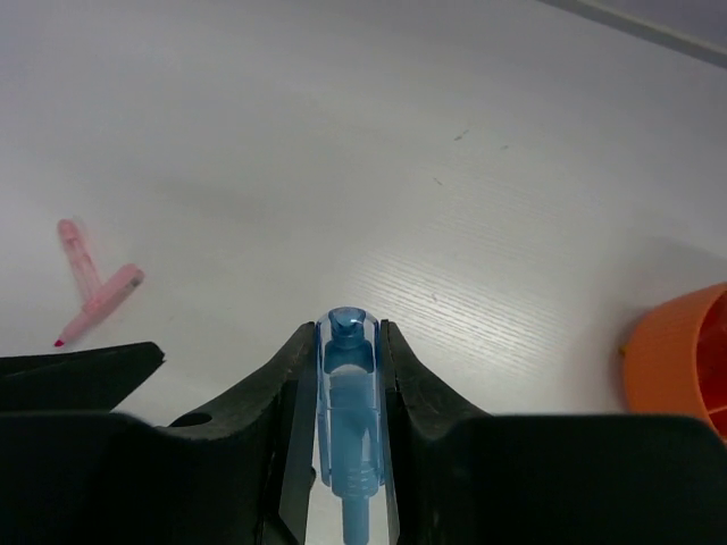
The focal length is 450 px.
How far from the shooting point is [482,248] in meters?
0.387

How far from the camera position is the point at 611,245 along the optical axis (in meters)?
0.397

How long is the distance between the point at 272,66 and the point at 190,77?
2.94 inches

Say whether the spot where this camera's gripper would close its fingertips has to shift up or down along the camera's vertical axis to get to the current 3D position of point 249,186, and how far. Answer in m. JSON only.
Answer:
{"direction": "up", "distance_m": 0.095}

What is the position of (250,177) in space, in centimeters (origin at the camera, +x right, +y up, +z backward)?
(-9.9, 8.4, -38.6)

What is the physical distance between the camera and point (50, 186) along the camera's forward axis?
0.369m

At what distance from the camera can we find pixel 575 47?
0.448 meters

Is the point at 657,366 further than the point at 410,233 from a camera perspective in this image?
No

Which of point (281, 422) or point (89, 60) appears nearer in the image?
point (281, 422)

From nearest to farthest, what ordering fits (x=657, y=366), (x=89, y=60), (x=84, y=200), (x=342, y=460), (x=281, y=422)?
(x=281, y=422), (x=342, y=460), (x=657, y=366), (x=84, y=200), (x=89, y=60)

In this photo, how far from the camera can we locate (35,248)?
356 millimetres

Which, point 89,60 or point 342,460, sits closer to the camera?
point 342,460

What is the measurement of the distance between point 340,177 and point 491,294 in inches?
6.45

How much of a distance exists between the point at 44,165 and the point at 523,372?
43.3 centimetres

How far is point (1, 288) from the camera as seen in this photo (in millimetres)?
346

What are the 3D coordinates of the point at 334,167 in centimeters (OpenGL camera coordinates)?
(-2.7, 9.5, -39.4)

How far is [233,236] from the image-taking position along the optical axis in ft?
1.220

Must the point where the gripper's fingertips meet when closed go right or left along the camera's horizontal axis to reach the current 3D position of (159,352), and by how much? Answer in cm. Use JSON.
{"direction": "left", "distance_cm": 9.4}

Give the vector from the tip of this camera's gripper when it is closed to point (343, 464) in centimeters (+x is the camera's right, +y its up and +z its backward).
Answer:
(-0.3, -5.4, -2.3)

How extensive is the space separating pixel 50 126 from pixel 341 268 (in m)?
0.280

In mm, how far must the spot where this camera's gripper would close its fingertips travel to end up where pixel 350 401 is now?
27

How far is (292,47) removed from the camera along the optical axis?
1.383 ft

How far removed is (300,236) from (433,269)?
4.52 inches

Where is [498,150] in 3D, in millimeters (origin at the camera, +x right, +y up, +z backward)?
(122, 115, -412)

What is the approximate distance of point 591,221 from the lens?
401mm

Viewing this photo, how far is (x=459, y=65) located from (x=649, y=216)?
0.743 ft

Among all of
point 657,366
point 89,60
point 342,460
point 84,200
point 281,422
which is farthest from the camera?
point 89,60
